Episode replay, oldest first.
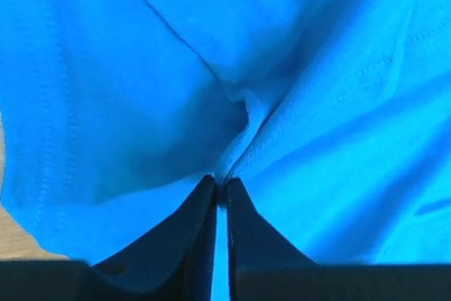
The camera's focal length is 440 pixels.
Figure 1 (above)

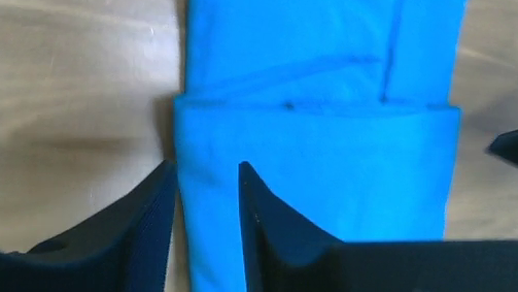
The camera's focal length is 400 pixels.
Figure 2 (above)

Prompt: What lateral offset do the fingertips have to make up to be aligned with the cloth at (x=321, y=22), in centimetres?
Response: right by 5.8 centimetres

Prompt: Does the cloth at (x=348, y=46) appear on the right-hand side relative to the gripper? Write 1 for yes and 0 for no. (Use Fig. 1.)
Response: 1

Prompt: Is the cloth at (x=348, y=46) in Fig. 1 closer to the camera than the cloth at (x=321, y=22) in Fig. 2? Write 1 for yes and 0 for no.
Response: 1

